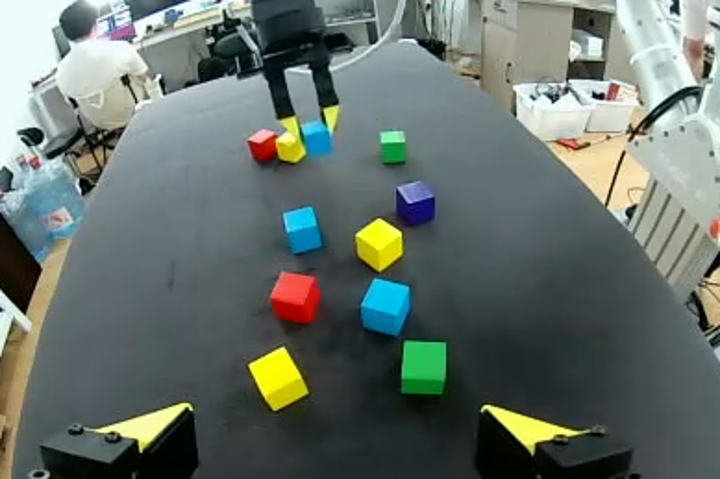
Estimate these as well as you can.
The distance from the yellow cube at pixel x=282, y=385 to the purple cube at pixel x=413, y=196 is 22 centimeters.
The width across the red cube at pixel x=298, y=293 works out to 4 centimeters.
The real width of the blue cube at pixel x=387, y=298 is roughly 4 centimeters.
